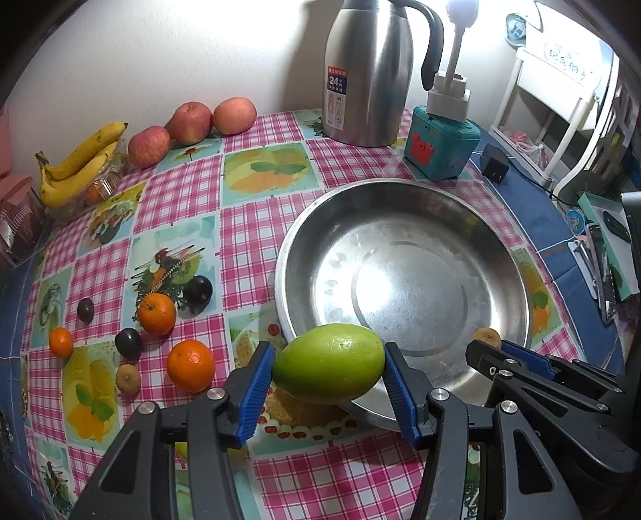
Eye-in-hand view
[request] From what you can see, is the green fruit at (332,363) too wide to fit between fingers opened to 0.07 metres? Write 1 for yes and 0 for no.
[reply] 0
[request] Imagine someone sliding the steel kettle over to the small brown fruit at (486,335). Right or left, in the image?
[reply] Right.
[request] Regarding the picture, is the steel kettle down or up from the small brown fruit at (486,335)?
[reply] Up.
